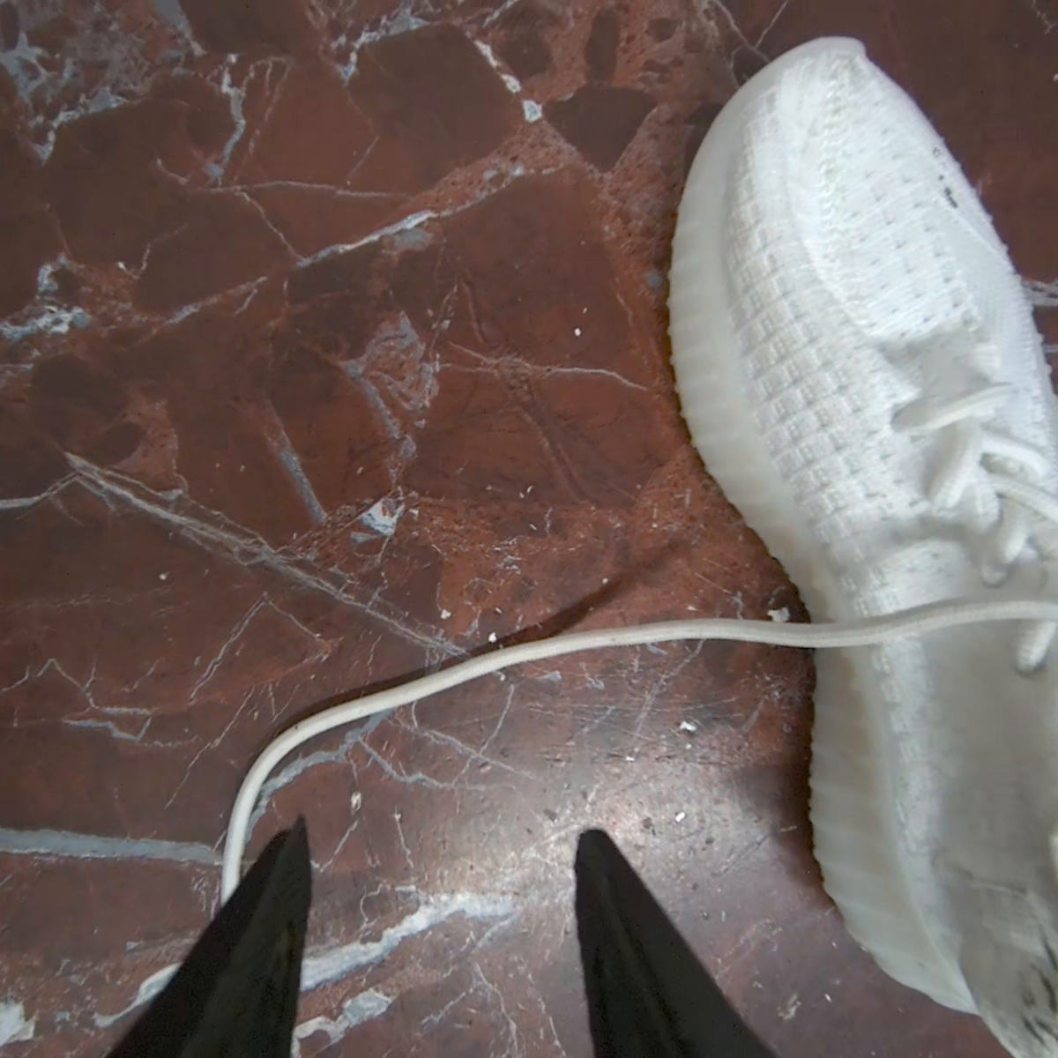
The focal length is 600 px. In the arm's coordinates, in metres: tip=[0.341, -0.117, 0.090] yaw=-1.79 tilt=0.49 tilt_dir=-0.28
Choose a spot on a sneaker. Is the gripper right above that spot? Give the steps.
Sneaker: at (1053, 780)
Spot straight below the gripper: (425, 715)
Error right in the image ≈ 0.119 m
Error up in the image ≈ 0.006 m (measured parallel to the ground, though from here the point appears below the landing spot)
Image right, in the arm's axes = (cos(yaw), sin(yaw)) = (cos(-1.79), sin(-1.79)) = (-0.217, -0.976)
Image up, in the arm's axes = (-sin(yaw), cos(yaw)) = (0.976, -0.217)
Move = error right × image right + error up × image up = 0.119 × (-0.217, -0.976) + 0.006 × (0.976, -0.217) = (-0.020, -0.117) m
Goal = tip + move = (0.341, -0.117) + (-0.020, -0.117) = (0.321, -0.234) m
Length of the move = √((-0.020)² + (-0.117)²) = 0.119 m
Lined up (within 0.02 m)? 0.119 ≥ 0.02, so no
